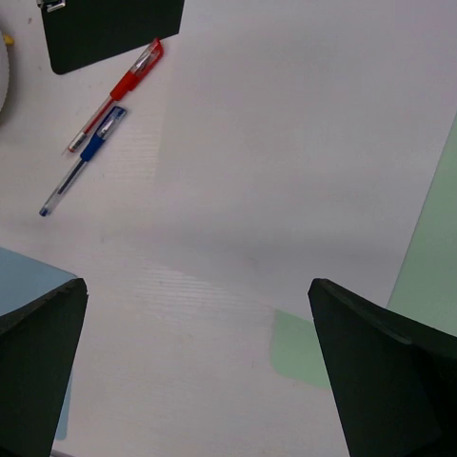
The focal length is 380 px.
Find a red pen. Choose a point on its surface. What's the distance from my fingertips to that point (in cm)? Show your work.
Where the fingertips would meet: at (196, 290), depth ~ 14.9 cm
Red pen: at (151, 56), depth ~ 32.3 cm
Ahead = object depth - fingertip depth = 32.3 - 14.9 = 17.4 cm
Right of the fingertips ~ -4.1 cm
Down from the fingertips ~ -17.4 cm
Distance = sqrt(ahead**2 + right**2 + down**2) = sqrt(17.4**2 + (-4.1)**2 + (-17.4)**2) = 24.9 cm
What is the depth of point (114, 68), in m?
0.345
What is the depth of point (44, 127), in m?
0.387
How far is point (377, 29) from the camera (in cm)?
25.9
